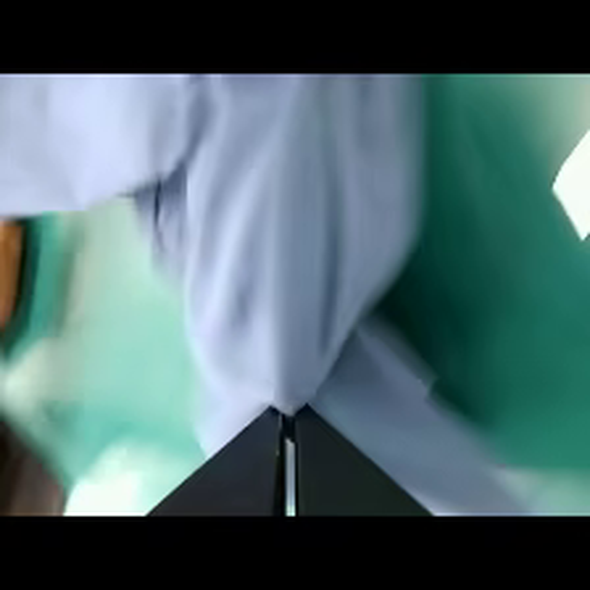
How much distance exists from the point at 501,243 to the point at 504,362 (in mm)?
51

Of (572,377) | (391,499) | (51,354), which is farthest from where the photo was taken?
(51,354)

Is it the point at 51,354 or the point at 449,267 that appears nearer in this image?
the point at 449,267

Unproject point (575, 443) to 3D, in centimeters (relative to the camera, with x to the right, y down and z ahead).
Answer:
(13.1, 4.8, 24.9)

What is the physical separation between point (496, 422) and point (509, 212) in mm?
92

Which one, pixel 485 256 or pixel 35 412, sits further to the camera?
pixel 35 412

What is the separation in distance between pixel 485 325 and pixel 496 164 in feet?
0.222

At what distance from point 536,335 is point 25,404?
49.3cm

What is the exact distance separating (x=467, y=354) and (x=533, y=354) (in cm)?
2.8

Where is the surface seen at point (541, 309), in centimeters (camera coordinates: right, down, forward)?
(11.7, -0.8, 24.8)

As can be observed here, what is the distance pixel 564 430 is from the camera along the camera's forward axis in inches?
9.89

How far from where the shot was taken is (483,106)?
9.72 inches

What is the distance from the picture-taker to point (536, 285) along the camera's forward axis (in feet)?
0.813

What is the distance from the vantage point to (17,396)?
23.90 inches

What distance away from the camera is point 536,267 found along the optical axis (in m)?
0.246

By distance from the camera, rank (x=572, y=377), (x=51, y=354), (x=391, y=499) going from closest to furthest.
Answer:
(x=391, y=499), (x=572, y=377), (x=51, y=354)

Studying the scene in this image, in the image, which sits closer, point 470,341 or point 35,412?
point 470,341

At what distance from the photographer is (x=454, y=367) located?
10.90 inches

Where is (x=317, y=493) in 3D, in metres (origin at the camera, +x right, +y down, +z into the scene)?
(0.012, 0.032, 0.114)

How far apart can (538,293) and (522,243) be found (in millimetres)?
22

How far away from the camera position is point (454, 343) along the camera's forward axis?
0.275m

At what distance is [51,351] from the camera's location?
0.549 metres

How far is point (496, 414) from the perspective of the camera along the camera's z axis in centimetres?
26.8
